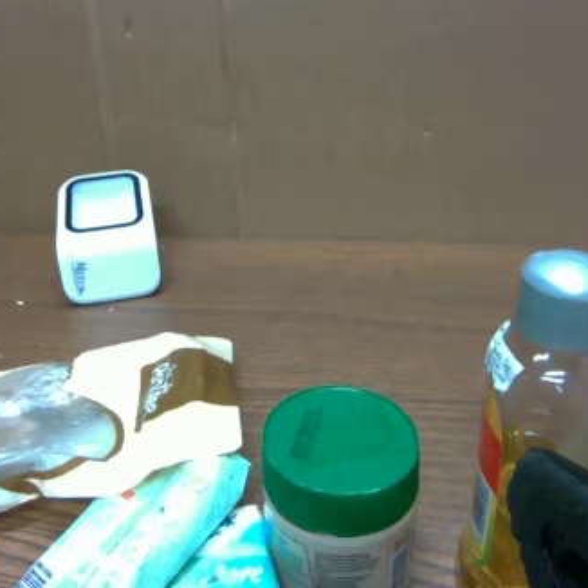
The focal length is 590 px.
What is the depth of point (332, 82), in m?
0.57
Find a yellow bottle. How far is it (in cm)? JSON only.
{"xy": [554, 386], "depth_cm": 20.0}
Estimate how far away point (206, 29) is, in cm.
57.7
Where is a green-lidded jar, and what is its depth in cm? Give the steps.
Position in the image: (341, 444)
Edge pixels: (266, 486), (417, 486)
Apparent size = 417 − 266 = 151 px
True size ≈ 6.0 cm
Distance = focal length × true size ÷ apparent size = 590 × 6.0 ÷ 151 = 23.4 cm
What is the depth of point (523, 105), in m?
0.53
